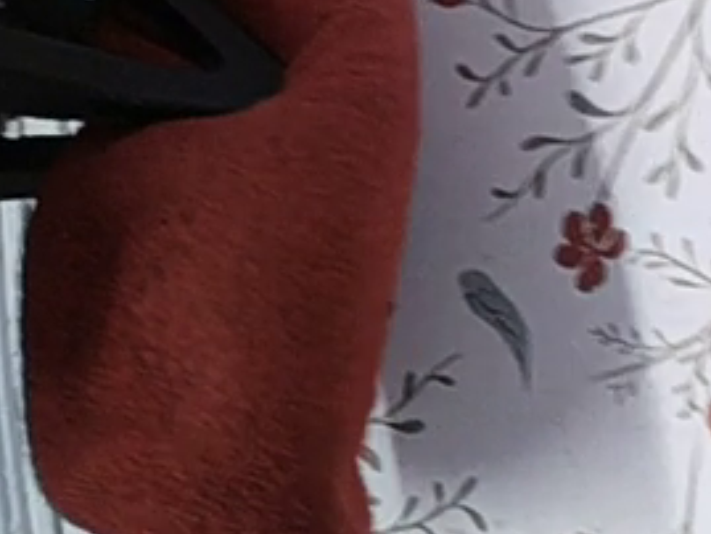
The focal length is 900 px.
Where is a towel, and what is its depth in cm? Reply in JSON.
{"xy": [210, 257], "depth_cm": 15.5}
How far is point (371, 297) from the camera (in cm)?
16.3
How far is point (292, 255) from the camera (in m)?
0.157
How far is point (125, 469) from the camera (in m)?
0.150
